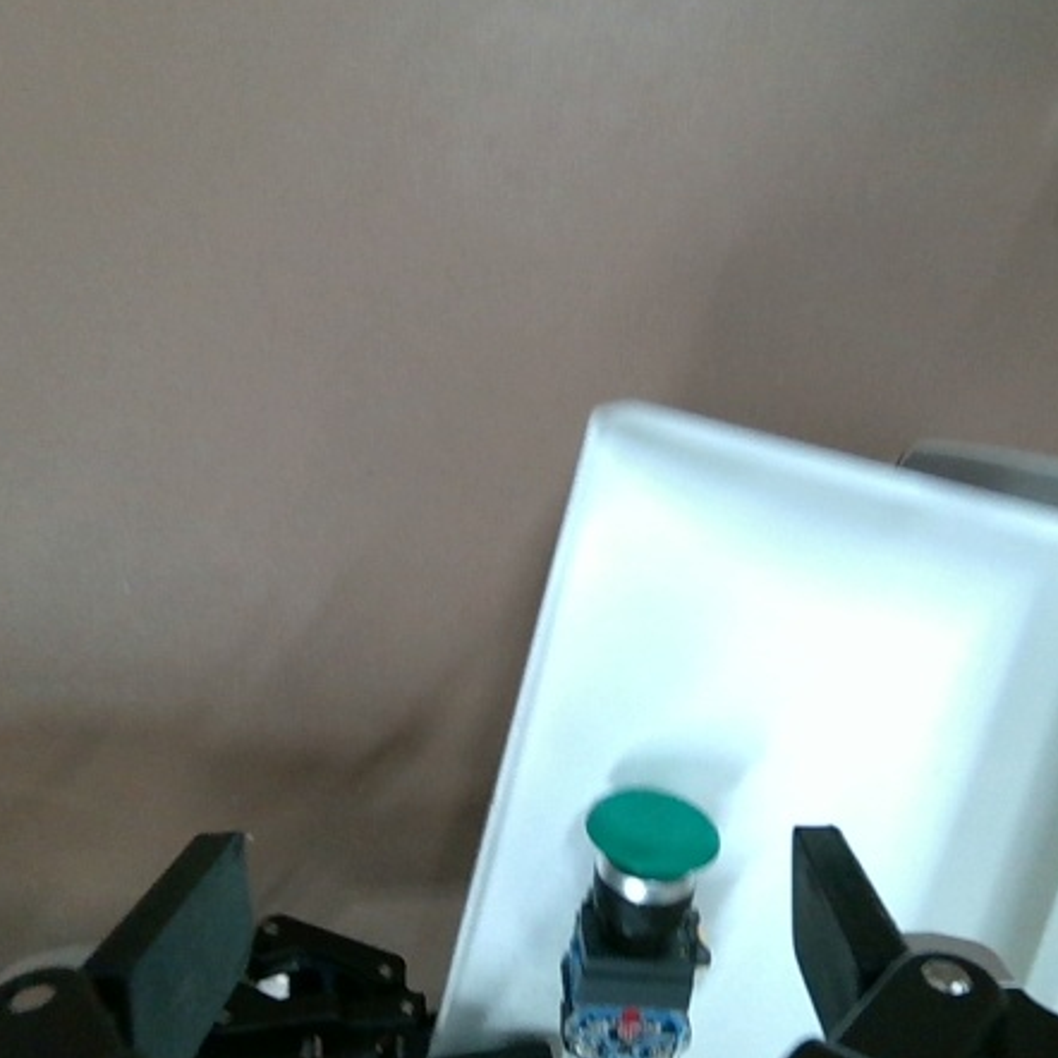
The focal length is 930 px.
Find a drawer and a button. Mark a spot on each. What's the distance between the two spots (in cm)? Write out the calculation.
Drawer: pixel (515, 925), depth ≈ 26.4 cm
Button: pixel (647, 841), depth ≈ 24.5 cm
Gap across the image ≈ 4.8 cm
Depth gap = 26.4 - 24.5 = 1.9 cm
Distance = sqrt(gap across the image^2 + depth gap^2) = sqrt(4.8^2 + 1.9^2) = 5.2 cm
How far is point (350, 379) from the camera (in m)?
0.34
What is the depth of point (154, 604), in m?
0.35
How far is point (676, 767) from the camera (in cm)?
25.9
